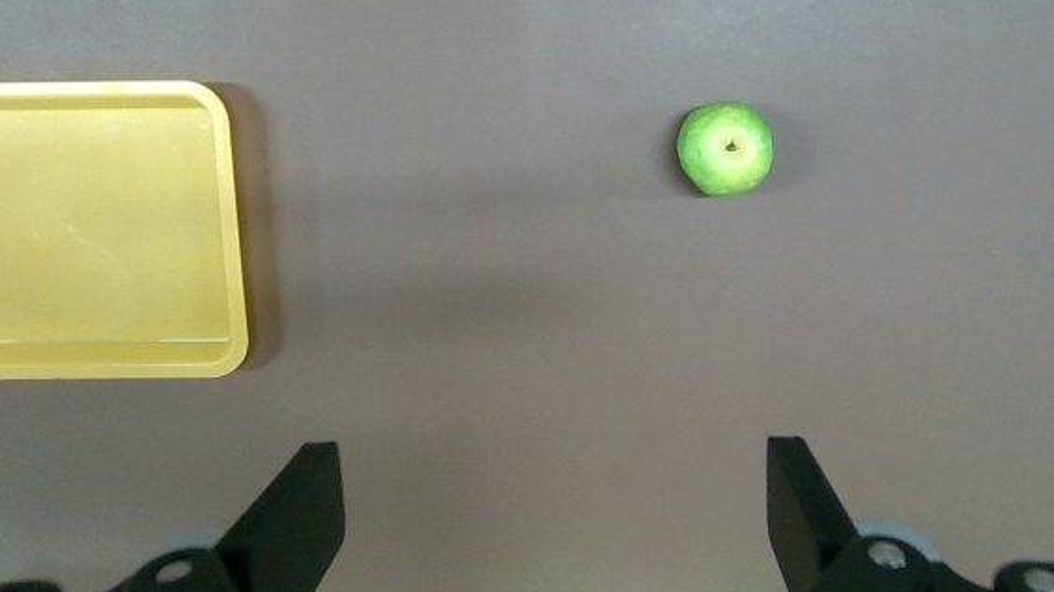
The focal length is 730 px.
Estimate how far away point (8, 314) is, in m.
0.664
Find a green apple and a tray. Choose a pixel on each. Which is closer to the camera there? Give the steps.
Green apple: at (724, 140), depth ≈ 56.9 cm
Tray: at (122, 284), depth ≈ 65.8 cm
Depths: 56.9 < 65.8
Answer: green apple
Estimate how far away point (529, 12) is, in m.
0.617
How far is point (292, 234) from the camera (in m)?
0.650
